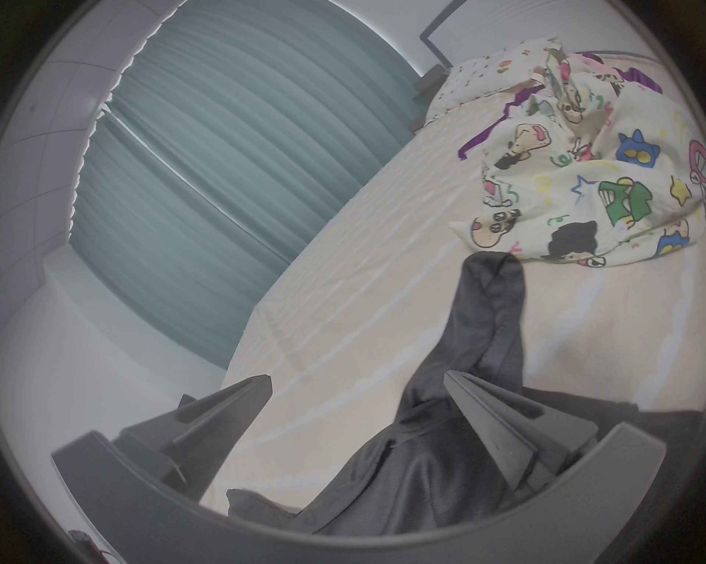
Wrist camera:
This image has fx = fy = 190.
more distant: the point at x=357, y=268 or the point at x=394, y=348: The point at x=357, y=268.
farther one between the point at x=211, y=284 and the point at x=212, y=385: The point at x=212, y=385.
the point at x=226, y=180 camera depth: 1068 millimeters.
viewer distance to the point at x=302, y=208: 1264 millimeters.
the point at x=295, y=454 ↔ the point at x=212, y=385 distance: 2307 millimeters.
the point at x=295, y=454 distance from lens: 179 millimeters.
